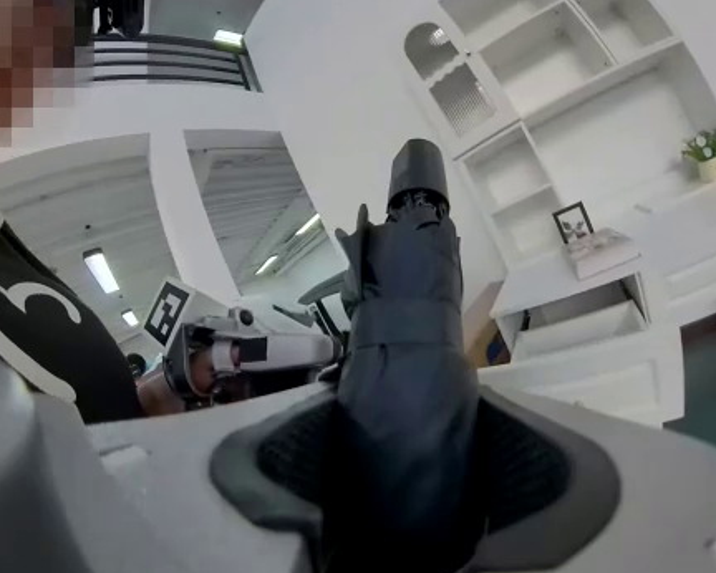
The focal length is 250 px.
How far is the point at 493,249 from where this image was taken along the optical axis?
110.9cm

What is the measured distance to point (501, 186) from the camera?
98.1 centimetres

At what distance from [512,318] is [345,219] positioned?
1308 mm

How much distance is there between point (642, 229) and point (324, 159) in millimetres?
1806

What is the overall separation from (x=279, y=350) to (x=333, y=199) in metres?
1.667

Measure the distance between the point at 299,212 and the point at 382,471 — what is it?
14.494 feet

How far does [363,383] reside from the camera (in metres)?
0.091

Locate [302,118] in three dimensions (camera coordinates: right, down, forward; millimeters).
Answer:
(-465, -1236, 1659)

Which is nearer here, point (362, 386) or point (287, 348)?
point (362, 386)

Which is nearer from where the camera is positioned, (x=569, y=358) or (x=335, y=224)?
(x=569, y=358)

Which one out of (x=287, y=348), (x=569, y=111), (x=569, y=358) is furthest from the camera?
(x=569, y=111)

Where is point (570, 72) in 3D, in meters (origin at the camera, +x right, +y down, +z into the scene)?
(0.838, -0.895, 0.570)

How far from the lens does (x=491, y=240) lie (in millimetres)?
1099

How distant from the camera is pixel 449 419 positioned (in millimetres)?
82

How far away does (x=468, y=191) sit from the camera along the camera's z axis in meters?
1.087

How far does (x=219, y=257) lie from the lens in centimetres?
136.0

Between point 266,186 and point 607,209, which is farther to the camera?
point 266,186

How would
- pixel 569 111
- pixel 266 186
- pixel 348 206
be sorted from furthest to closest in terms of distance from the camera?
1. pixel 266 186
2. pixel 348 206
3. pixel 569 111

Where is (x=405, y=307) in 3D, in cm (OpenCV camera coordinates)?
(1.8, 0.8, 9.7)

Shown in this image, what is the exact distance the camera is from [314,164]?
1.735 meters

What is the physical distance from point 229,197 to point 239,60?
155.3 centimetres

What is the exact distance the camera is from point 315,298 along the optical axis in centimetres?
109.7

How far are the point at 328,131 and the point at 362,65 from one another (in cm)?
48.5
